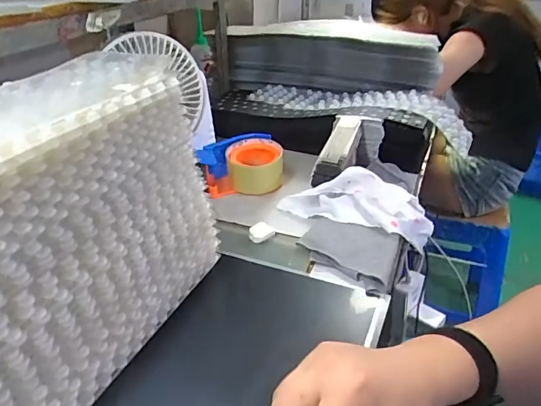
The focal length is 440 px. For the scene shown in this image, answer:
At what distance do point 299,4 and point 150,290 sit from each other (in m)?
2.485

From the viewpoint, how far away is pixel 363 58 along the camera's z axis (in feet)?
2.821

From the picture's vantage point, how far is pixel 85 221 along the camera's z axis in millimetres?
314

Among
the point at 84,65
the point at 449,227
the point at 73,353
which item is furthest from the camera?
the point at 449,227

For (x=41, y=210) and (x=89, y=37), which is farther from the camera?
(x=89, y=37)

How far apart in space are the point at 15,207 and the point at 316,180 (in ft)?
1.304

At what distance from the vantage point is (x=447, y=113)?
73.8 cm

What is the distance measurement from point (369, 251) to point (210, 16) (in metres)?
0.662

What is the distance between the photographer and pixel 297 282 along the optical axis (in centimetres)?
47.1

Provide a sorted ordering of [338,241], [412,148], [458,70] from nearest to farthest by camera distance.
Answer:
[338,241]
[412,148]
[458,70]

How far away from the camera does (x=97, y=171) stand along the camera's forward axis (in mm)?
317

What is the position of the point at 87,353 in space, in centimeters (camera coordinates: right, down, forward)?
(-13.8, 11.3, 33.1)

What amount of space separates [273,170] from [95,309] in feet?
1.174

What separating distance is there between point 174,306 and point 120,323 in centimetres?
8.0

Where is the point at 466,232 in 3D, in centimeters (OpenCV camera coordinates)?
(61.1, 9.3, 136.3)

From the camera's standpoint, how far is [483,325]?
401 mm

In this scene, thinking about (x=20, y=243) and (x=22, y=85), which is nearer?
(x=20, y=243)

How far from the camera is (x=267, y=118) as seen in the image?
76.0cm

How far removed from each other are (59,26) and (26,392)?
37.2cm

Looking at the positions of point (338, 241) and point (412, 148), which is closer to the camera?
point (338, 241)

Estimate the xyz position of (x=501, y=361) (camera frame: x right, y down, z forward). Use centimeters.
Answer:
(20.9, 14.3, 39.6)

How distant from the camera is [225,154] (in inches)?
25.63

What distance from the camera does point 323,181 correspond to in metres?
0.590
